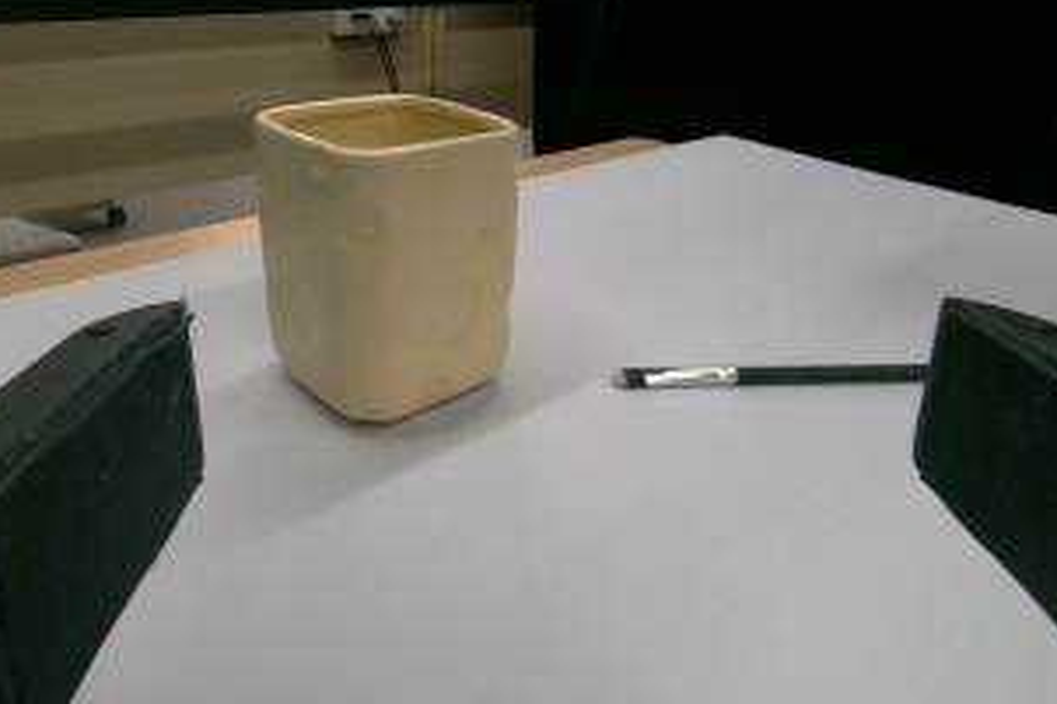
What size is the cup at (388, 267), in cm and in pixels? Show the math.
True span ≈ 13.7 cm
Opposite edges: (388, 96), (388, 418)
Span in the image = 418 − 96 = 322 px
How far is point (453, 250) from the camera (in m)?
0.279
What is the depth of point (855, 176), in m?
0.638
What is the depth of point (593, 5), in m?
1.563
